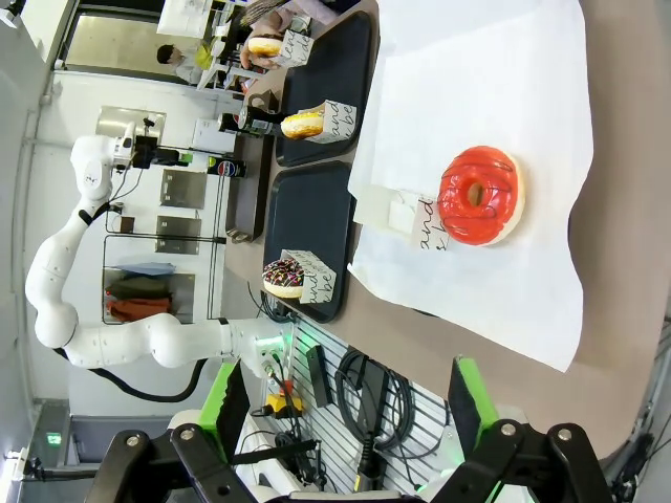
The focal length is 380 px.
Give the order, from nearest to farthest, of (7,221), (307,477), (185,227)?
(307,477) < (7,221) < (185,227)

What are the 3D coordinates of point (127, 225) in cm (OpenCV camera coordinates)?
(-213.5, -33.9, 347.4)

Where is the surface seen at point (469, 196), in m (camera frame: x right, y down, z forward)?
(0.123, -0.058, 0.334)

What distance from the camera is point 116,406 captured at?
366.2cm

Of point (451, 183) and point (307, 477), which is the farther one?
point (307, 477)

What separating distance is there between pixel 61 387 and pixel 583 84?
15.522ft

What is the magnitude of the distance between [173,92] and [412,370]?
3933mm

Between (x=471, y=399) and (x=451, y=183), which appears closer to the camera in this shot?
(x=471, y=399)

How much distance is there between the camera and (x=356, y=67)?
57.2 cm

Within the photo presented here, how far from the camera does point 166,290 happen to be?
12.506ft

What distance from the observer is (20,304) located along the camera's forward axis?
9.324ft

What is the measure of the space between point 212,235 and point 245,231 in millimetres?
3147

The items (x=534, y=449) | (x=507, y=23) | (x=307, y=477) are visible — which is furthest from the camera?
(x=307, y=477)

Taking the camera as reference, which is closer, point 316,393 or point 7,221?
point 316,393

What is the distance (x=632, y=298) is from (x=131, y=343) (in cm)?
106.3

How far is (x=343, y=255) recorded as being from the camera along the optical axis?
58.2 centimetres

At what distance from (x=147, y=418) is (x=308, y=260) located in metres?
4.30

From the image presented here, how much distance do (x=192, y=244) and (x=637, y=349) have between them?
160.16 inches

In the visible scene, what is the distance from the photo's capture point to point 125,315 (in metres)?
3.61

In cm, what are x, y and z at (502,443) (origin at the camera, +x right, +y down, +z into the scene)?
(4.2, 4.7, 8.2)

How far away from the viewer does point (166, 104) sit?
3.42 metres

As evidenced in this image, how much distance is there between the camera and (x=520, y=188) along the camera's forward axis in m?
0.29

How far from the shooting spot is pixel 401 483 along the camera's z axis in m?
0.64
